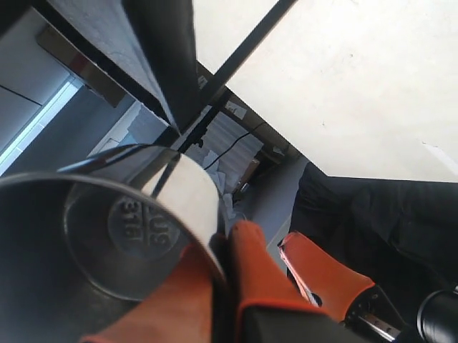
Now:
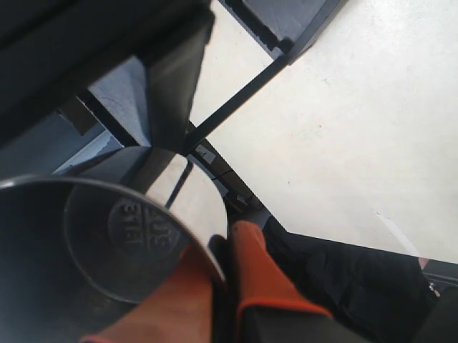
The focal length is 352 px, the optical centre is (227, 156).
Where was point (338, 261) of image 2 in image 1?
[383, 198]
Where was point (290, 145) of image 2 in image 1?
[321, 83]
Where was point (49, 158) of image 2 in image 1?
[89, 134]
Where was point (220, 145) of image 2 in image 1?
[247, 97]
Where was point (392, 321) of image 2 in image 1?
[446, 252]
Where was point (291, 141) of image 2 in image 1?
[321, 79]
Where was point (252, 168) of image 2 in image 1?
[284, 115]
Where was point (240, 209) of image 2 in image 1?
[278, 160]
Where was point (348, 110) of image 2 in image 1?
[381, 31]
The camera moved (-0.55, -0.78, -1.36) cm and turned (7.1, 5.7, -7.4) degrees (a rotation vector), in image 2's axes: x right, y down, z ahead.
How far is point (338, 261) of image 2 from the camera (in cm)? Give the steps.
Match in image 1: (383, 198)
Lens distortion: small
Corrected for the turn = (383, 198) rotated by (-7.1, -5.7, 7.4) degrees = (337, 258)
Parallax in y = 258 − 261 = -3 px, too small to triangulate
Estimated depth ≈ 69.6 cm
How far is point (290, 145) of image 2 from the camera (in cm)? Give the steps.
Match in image 1: (321, 83)
Lens distortion: small
Corrected for the turn = (321, 83) rotated by (-7.1, -5.7, 7.4) degrees = (289, 139)
Parallax in y = 139 − 145 = -6 px, too small to triangulate
Estimated depth ≈ 46.7 cm
